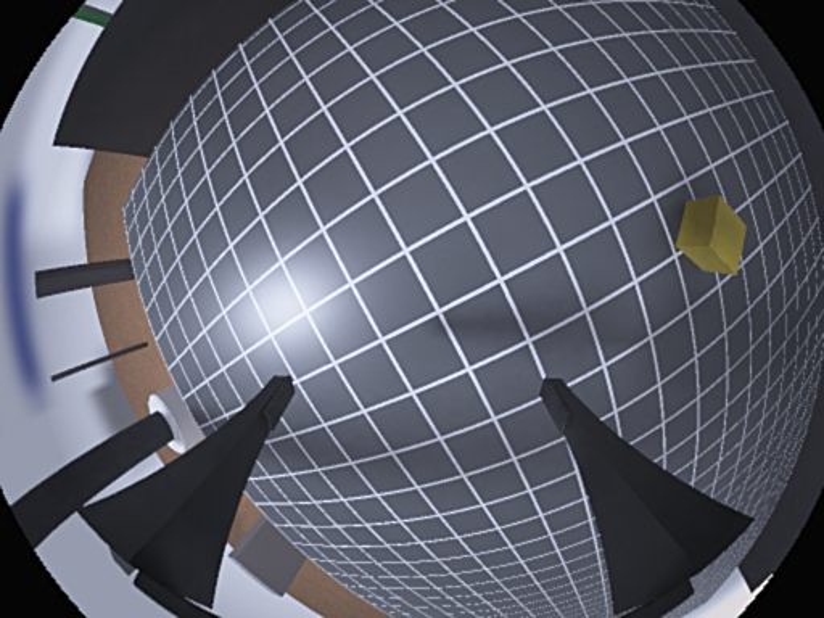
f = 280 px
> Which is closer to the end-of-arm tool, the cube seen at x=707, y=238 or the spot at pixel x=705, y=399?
cube seen at x=707, y=238
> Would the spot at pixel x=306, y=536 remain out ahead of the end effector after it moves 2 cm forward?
yes
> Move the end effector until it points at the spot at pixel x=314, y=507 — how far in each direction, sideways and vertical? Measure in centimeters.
left: 10.5, down: 20.5
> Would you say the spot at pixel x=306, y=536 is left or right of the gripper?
left
